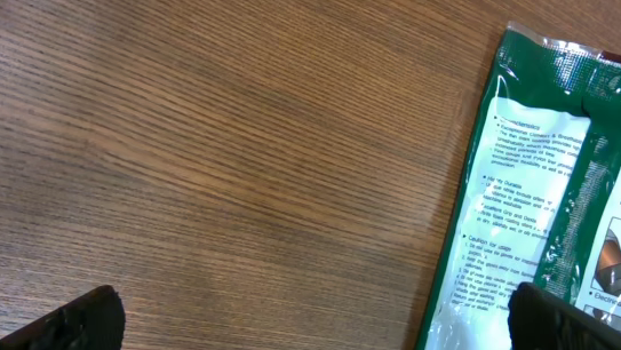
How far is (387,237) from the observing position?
195 mm

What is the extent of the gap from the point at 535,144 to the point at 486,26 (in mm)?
74

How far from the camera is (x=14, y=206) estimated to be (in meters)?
0.145

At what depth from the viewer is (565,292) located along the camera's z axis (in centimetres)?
21.2

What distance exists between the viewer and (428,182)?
201 millimetres

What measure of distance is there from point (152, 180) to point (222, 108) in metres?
0.043

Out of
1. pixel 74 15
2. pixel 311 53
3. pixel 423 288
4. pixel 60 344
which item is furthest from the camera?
pixel 423 288

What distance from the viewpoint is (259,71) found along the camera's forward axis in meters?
0.172

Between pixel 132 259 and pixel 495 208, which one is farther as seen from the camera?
pixel 495 208

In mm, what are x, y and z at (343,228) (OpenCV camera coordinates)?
(17, 27, 187)

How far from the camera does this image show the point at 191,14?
163mm

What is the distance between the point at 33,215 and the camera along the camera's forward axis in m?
0.147

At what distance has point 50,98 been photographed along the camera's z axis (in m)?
0.148

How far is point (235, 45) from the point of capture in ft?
0.554

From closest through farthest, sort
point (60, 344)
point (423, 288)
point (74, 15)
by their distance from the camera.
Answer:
1. point (60, 344)
2. point (74, 15)
3. point (423, 288)

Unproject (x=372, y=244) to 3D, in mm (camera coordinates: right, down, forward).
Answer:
(32, 36, 192)

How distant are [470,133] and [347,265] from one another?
0.338 feet

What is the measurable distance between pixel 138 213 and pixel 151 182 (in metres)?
0.014

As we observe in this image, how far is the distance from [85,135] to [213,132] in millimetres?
51

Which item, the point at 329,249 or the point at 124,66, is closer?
the point at 124,66

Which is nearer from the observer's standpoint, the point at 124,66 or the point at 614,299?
the point at 124,66

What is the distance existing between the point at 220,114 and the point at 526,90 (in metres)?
0.174

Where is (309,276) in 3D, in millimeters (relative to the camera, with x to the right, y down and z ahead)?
(0, 50, 182)
